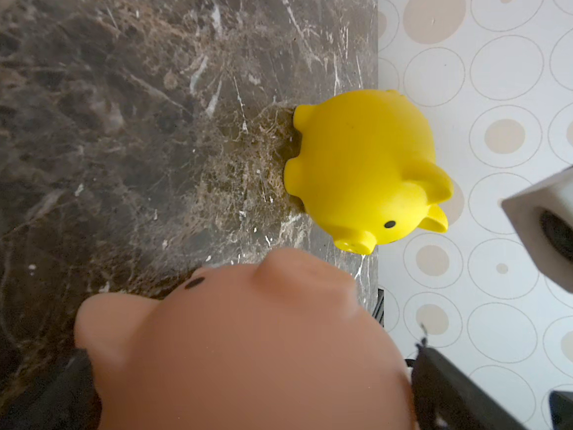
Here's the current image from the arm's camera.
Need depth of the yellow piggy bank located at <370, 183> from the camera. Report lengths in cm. 21.8 centimetres
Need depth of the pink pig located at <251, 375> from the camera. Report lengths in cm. 7.8 centimetres
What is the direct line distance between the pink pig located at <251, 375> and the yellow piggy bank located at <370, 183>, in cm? 16.6 centimetres
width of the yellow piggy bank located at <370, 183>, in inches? 4.0 inches
